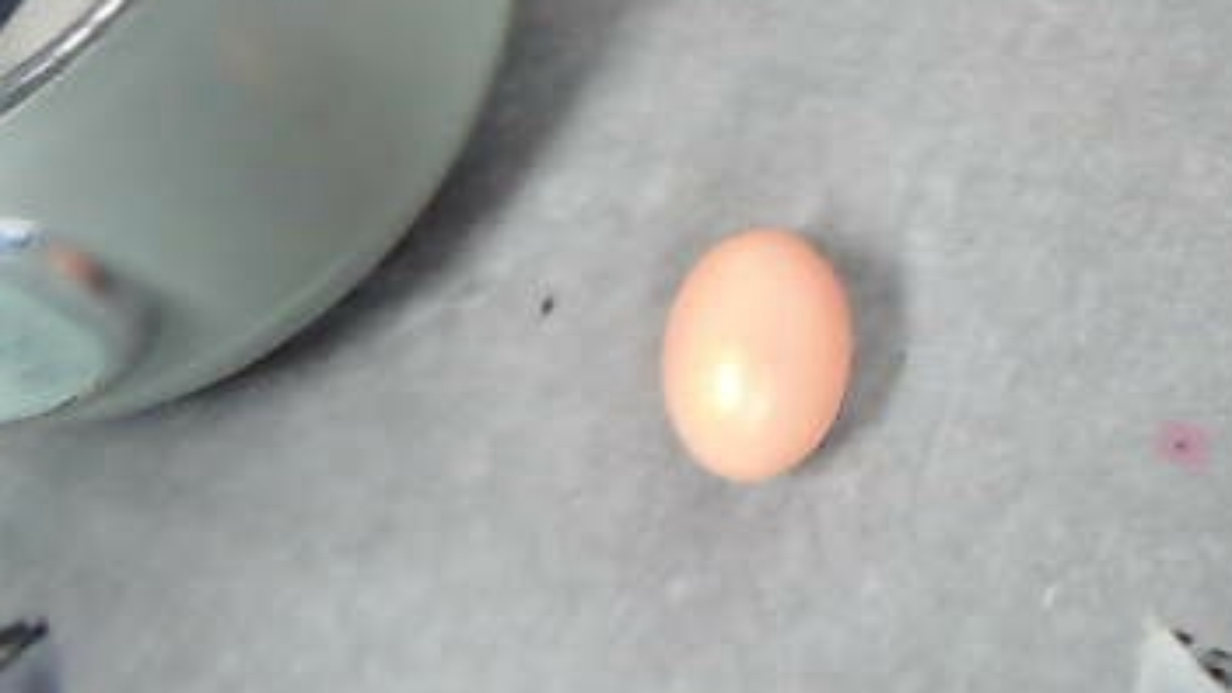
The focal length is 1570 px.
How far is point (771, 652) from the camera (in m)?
0.356
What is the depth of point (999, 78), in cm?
39.0
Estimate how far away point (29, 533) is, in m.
0.425
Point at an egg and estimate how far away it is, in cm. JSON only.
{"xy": [757, 355], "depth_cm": 34.4}
